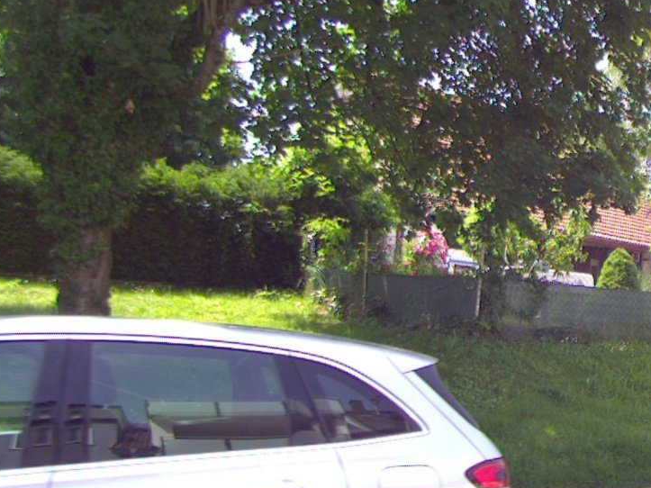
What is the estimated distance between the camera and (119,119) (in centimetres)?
1104

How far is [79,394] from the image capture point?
10.9 feet

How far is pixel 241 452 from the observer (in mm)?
3274

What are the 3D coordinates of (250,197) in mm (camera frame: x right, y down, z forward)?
(-1299, -809, 17625)

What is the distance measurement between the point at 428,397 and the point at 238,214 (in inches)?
554

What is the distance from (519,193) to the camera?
36.0 ft

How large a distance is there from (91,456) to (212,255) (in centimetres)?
1461

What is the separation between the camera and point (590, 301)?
11.8 m

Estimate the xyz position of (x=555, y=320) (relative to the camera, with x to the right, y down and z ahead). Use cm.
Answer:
(308, 96, 1174)

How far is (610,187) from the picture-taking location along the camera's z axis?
36.0 ft

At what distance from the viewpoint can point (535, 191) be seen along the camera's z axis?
36.9 ft

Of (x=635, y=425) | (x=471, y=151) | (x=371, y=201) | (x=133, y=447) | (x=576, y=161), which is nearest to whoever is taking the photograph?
(x=133, y=447)

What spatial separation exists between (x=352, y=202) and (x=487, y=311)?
285 inches

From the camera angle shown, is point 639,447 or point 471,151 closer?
point 639,447

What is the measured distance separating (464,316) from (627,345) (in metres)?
2.22

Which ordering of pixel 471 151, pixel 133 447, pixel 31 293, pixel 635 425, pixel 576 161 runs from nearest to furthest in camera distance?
pixel 133 447 → pixel 635 425 → pixel 576 161 → pixel 471 151 → pixel 31 293

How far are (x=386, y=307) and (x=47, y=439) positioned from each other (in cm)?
1068

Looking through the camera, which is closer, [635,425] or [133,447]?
[133,447]

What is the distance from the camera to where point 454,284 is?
473 inches

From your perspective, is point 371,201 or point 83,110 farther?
point 371,201

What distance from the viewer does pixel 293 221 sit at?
18.7m

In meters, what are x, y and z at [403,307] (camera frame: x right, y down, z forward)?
(1.13, 0.87, 13.02)

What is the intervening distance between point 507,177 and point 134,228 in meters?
8.84
